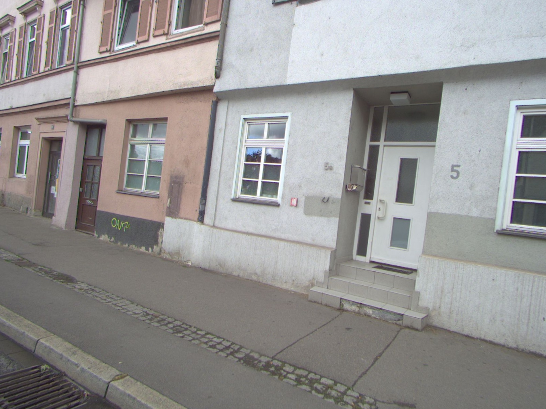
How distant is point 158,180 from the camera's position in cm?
831

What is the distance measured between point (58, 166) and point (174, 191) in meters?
6.61

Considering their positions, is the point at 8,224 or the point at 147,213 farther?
the point at 8,224

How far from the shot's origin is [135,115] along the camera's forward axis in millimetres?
8644

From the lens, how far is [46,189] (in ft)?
37.7

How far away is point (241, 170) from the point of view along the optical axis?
6.96m

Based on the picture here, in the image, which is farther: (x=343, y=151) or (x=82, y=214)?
(x=82, y=214)

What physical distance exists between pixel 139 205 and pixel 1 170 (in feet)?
29.1

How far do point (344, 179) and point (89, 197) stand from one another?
25.7 feet

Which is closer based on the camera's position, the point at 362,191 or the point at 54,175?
the point at 362,191

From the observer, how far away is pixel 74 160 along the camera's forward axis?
32.8 feet

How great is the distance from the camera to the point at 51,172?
11221mm

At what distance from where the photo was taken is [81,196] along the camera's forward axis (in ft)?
33.2

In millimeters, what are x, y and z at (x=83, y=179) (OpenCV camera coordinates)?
(-5610, -724, 10172)

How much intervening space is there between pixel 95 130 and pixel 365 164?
26.0 feet

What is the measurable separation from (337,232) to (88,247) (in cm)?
595

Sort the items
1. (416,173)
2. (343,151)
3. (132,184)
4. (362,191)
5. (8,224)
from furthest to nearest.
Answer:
(8,224) > (132,184) > (416,173) > (362,191) > (343,151)

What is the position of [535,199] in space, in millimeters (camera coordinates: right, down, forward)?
(3381, -55, 4249)

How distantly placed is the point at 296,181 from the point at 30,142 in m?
10.6

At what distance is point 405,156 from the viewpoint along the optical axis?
5.98 meters

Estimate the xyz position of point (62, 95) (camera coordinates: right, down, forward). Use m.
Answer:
(-6.46, -3.21, 10.64)

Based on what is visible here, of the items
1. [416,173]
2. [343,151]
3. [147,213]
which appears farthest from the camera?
[147,213]

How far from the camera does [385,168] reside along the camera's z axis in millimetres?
6180
